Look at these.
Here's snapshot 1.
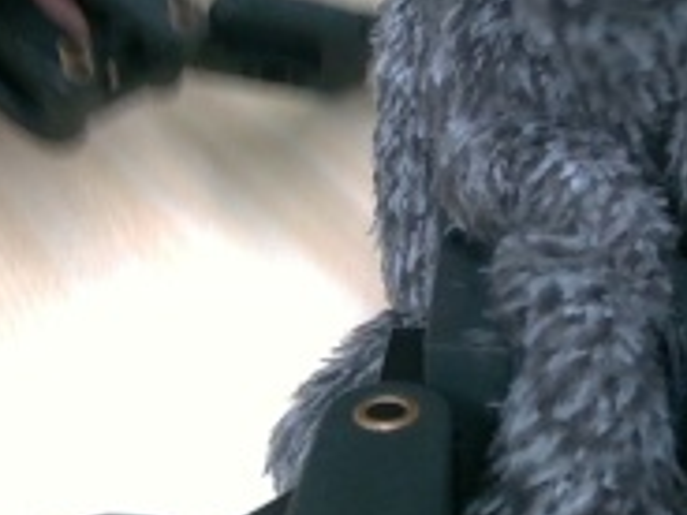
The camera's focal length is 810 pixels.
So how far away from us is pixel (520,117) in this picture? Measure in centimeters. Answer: 9.2 cm
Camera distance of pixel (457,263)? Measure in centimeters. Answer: 9.2 cm
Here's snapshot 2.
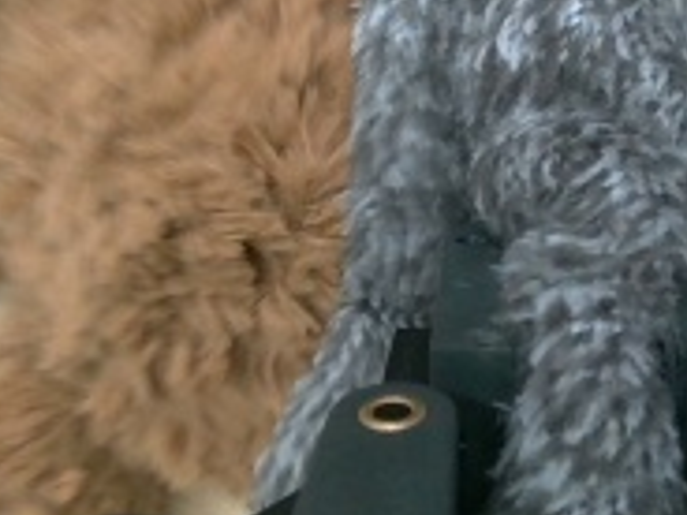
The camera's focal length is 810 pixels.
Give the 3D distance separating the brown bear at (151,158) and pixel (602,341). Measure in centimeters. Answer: 11.1 cm
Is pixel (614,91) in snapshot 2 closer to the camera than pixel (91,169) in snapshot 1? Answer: Yes
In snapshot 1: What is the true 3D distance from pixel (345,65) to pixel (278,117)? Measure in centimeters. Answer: 2.2 cm
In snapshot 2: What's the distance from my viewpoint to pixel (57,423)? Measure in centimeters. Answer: 17.9 cm
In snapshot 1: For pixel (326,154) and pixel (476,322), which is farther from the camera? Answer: Pixel (326,154)
